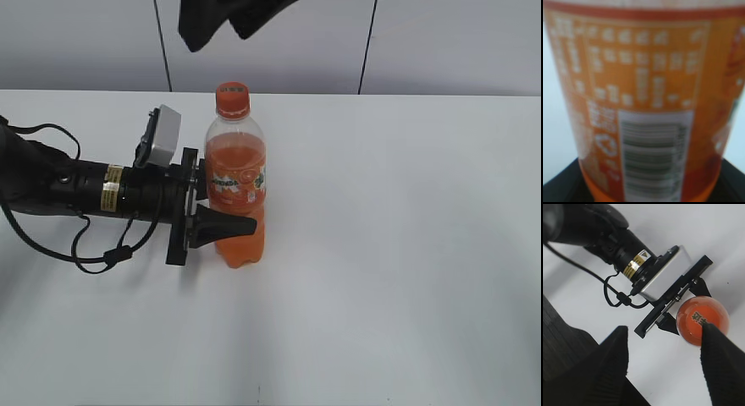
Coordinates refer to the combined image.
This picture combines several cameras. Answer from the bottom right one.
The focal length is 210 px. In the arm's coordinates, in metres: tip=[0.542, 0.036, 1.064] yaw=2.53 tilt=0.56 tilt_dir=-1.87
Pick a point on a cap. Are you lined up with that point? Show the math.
Cap: at (701, 318)
Going straight down, the gripper lands at: (680, 331)
Offset right in the picture ≈ 0.020 m
Offset up in the picture ≈ 0.013 m
Picture right, in the arm's axes = (cos(yaw), sin(yaw)) = (cos(2.53), sin(2.53)) = (-0.819, 0.574)
Picture up, in the arm's axes = (-sin(yaw), cos(yaw)) = (-0.574, -0.819)
Move = offset right * picture right + offset up * picture up = 0.020 * (-0.819, 0.574) + 0.013 * (-0.574, -0.819) = (-0.024, 0.001) m
New position = tip + move = (0.542, 0.036) + (-0.024, 0.001) = (0.518, 0.037) m
Distance to move = sqrt((-0.024)^2 + 0.001^2) = 0.024 m
Lined up (within 0.02 m)? 0.024 >= 0.02, so no
